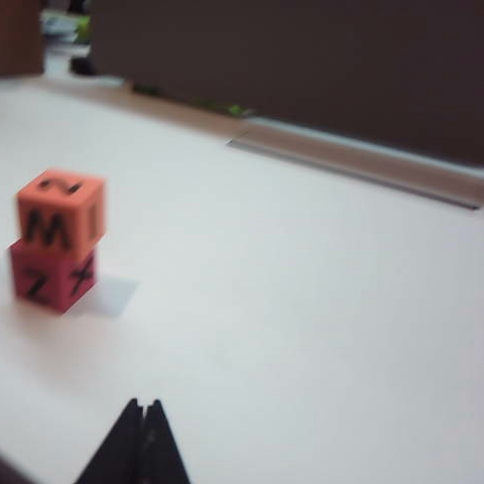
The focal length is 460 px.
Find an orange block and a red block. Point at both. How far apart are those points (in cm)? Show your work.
Orange block: pixel (61, 206), depth ≈ 33.4 cm
Red block: pixel (47, 279), depth ≈ 36.7 cm
Offset across the image ≈ 6.0 cm
Depth offset = 36.7 - 33.4 = 3.3 cm
Total distance = sqrt(offset across the image^2 + depth offset^2) = sqrt(6.0^2 + 3.3^2) = 6.8 cm
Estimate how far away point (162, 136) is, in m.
0.761
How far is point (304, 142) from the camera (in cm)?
77.7
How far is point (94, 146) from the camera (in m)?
0.700
